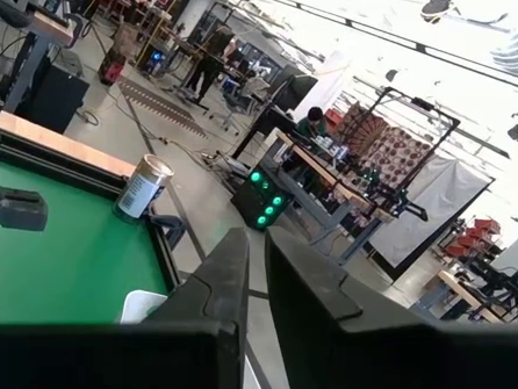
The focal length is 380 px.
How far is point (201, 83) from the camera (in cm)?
551.6
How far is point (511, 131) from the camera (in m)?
4.241
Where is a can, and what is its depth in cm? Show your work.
Location: (146, 184)
Endpoints: (123, 218), (161, 160)
Apparent size = sqrt((161 - 123)^2 + (218 - 160)^2) = 69 px
Real size: about 11.9 cm
Depth = focal length * real size / apparent size = 380 * 11.9 / 69 = 65.5 cm
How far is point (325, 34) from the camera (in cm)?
502.2
